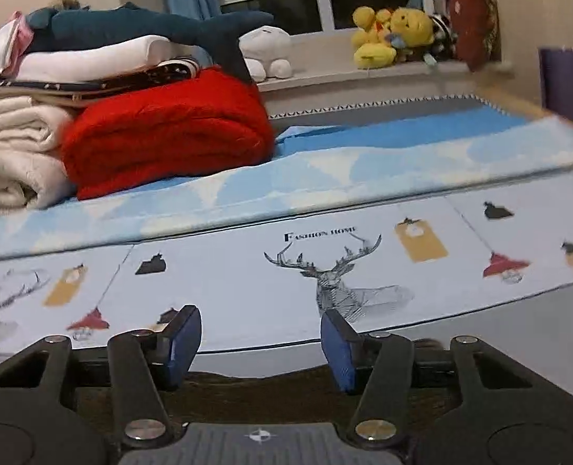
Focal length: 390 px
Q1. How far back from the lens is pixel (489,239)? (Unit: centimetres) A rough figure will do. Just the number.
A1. 57

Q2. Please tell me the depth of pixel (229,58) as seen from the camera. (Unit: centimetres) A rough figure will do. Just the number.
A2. 107

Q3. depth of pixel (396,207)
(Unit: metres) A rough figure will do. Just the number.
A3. 0.71

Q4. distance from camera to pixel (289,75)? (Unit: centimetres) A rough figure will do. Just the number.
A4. 143

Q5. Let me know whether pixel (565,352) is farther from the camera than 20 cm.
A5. yes

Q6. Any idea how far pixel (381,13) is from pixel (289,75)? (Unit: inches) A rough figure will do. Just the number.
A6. 19

